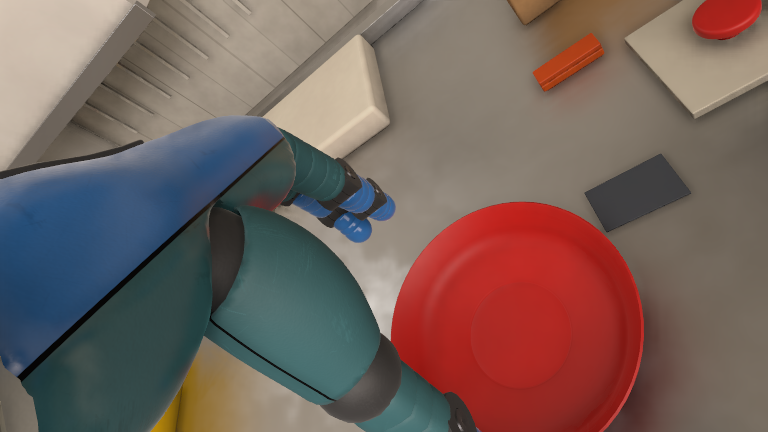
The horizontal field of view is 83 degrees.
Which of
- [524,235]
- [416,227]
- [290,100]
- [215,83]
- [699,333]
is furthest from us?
[215,83]

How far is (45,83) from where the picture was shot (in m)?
1.24

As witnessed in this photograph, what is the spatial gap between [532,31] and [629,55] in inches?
7.06

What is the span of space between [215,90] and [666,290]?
5.925 ft

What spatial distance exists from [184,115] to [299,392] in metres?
2.05

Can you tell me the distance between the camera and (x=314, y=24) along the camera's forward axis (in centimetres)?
166.1

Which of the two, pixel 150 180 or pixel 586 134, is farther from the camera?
pixel 586 134

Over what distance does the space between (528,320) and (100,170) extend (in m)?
0.50

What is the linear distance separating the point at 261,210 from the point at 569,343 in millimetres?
454

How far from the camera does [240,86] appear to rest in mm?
1824

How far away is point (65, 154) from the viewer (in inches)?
68.71

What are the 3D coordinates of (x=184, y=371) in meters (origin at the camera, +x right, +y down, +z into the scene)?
(-0.033, 0.025, 0.071)

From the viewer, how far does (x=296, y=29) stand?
5.469ft

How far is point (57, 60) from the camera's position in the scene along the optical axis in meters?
1.19

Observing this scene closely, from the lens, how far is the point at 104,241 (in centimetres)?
6.1

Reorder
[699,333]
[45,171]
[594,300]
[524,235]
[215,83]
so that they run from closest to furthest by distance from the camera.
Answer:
1. [45,171]
2. [699,333]
3. [594,300]
4. [524,235]
5. [215,83]

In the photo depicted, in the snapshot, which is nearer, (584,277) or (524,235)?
(584,277)

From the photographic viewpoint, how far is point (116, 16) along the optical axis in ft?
3.68

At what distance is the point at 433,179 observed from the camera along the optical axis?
705 mm

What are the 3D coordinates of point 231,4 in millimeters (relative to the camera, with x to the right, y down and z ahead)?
(-547, -759, 1563)

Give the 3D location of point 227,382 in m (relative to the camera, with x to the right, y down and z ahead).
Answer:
(-0.296, 0.314, 0.823)

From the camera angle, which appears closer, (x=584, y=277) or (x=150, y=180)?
(x=150, y=180)

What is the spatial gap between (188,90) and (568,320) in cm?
178.8
